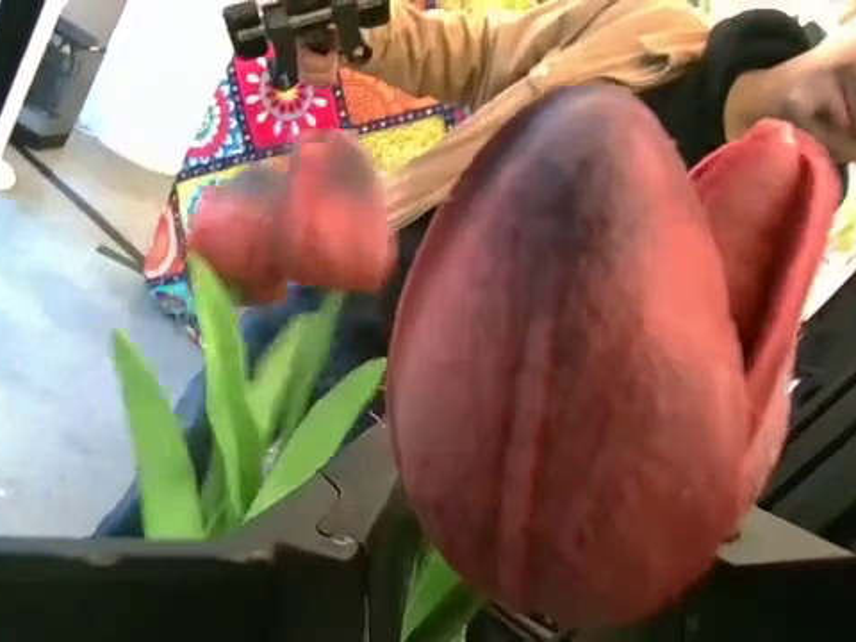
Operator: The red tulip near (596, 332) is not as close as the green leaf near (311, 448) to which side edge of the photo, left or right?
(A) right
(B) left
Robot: B
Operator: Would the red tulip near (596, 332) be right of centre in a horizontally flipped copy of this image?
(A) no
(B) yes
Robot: A
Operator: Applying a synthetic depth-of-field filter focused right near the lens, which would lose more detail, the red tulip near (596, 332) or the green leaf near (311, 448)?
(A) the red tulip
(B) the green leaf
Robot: B
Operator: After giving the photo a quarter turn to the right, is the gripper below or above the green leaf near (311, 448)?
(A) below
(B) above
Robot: A
